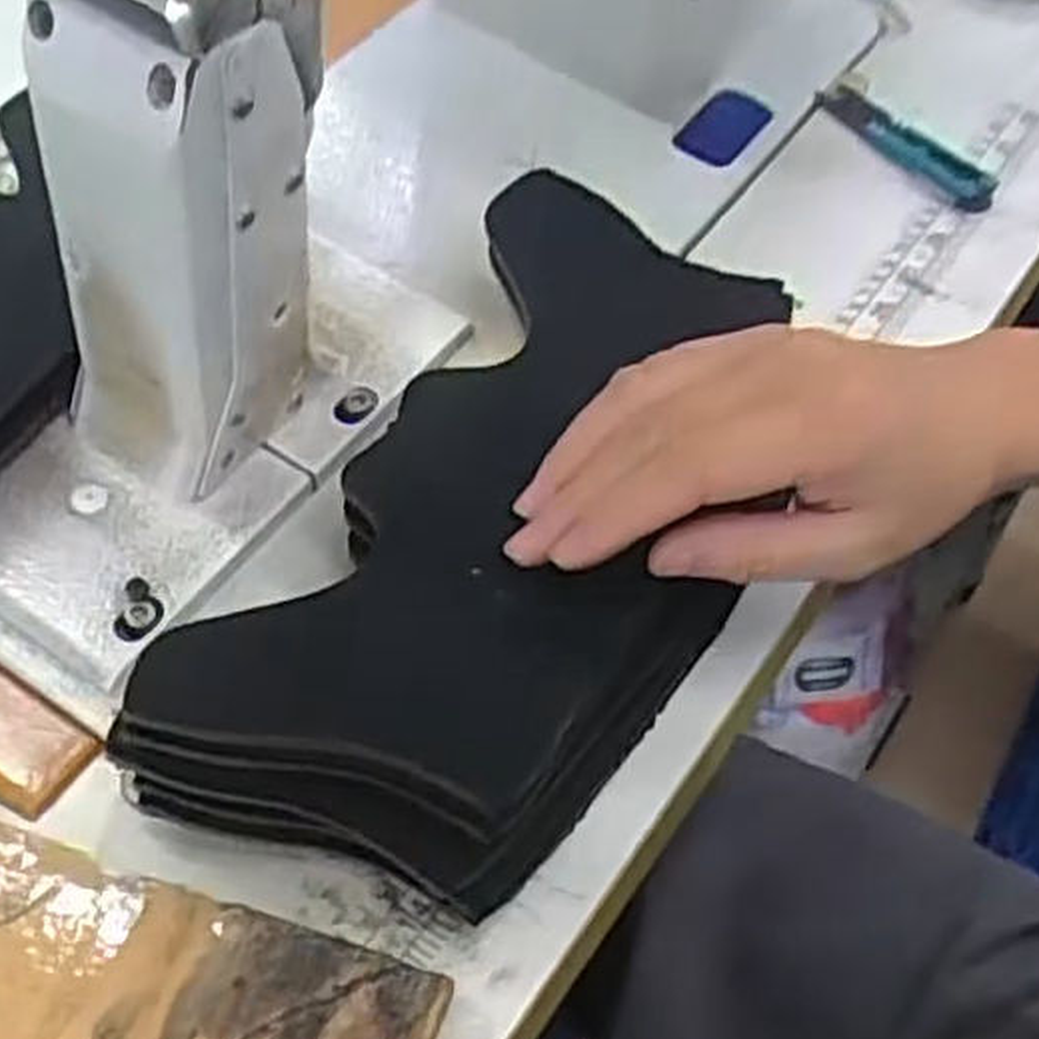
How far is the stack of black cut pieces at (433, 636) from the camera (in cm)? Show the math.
Edges: (723, 271), (278, 843)
Actual span ≈ 22.7 cm
Span in the image = √((723 − 278)² + (843 − 271)²) = 725 px
Focal length ≈ 1200 px
Distance = focal length × actual span ÷ span in the image = 1200 × 22.7 ÷ 725 = 37.6 cm
